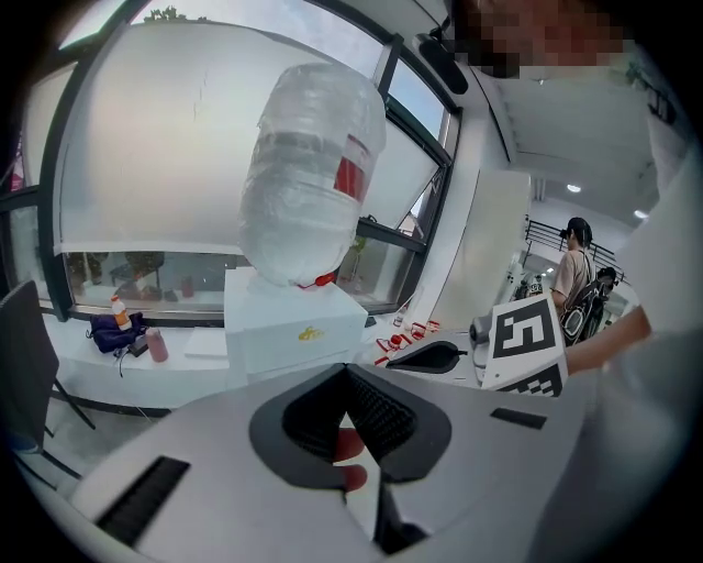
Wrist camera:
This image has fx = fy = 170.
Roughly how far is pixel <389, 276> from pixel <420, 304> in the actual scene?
~0.39 metres

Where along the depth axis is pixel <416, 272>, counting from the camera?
~1.50 metres

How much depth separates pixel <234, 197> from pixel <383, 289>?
~1.02 metres

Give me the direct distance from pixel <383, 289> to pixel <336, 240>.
~1.39 metres

